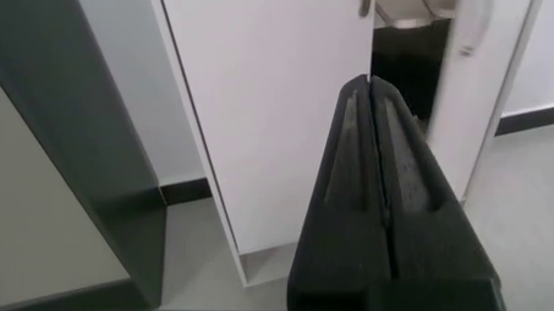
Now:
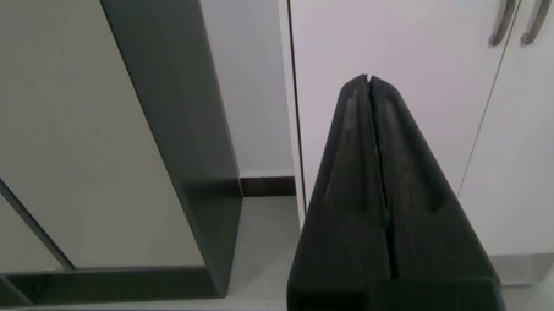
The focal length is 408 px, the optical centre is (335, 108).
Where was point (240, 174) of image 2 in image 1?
[159, 182]
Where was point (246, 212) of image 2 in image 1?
[172, 220]
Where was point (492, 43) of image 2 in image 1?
[361, 14]
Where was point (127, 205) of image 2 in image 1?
[30, 227]
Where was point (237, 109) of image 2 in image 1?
[145, 116]
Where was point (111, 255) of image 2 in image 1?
[22, 287]
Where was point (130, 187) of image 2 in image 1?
[29, 208]
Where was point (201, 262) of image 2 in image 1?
[125, 275]
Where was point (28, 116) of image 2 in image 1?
out of view
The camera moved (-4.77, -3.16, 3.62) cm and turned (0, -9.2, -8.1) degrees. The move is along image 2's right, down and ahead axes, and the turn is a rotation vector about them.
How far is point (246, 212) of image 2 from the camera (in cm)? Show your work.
Match in image 1: (172, 220)
Lens distortion: small
Corrected for the turn = (172, 220) rotated by (0, 9.2, 8.1) degrees = (231, 196)
Parallax in y = 196 - 212 = -16 px
Pixels from centre = 196 - 108 = 88 px
Depth = (focal length × move down - pixels from centre × move ahead) / parallax = (408 × (-3.16) - 88 × 3.62) / (-16) = (-1289.28 - 318.56) / (-16) = -1607.84 / (-16) = 100.5 cm
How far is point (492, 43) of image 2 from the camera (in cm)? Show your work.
Match in image 1: (361, 14)
Lens distortion: small
Corrected for the turn = (361, 14) rotated by (0, 9.2, 8.1) degrees = (441, 21)
Parallax in x = 441 - 492 = -51 px
Pixels from centre = 441 - 335 = 106 px
Depth = (focal length × move right - pixels from centre × move ahead) / parallax = (408 × (-4.77) - 106 × 3.62) / (-51) = (-1946.16 - 383.72) / (-51) = -2329.88 / (-51) = 45.7 cm
